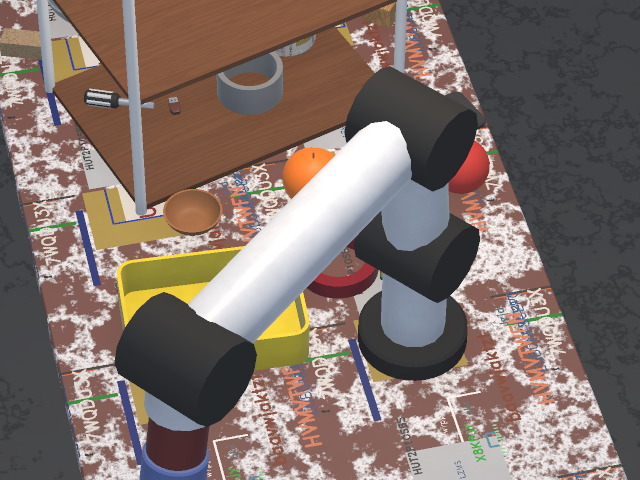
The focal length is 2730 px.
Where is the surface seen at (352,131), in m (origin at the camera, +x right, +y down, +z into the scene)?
(0.038, -0.127, 3.188)

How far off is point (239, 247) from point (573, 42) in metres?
1.65

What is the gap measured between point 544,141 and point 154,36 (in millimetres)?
1427

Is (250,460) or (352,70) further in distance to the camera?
(352,70)

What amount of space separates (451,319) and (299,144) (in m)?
0.40

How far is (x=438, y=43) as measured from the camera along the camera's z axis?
388.8cm

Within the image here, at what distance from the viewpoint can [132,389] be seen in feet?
11.35

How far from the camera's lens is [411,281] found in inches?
131.51

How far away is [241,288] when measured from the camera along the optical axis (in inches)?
119.03

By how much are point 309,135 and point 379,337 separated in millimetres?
395

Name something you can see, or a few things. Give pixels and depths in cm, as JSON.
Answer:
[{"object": "box", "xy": [21, 44], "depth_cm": 384.2}]

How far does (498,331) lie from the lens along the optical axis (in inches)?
138.94

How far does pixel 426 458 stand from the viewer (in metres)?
3.39

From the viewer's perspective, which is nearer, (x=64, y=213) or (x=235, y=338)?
(x=235, y=338)

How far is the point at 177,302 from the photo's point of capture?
9.895 feet

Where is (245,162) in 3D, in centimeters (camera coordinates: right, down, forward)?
(-10.1, -10.5, 371.6)

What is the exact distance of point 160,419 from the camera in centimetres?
302.6
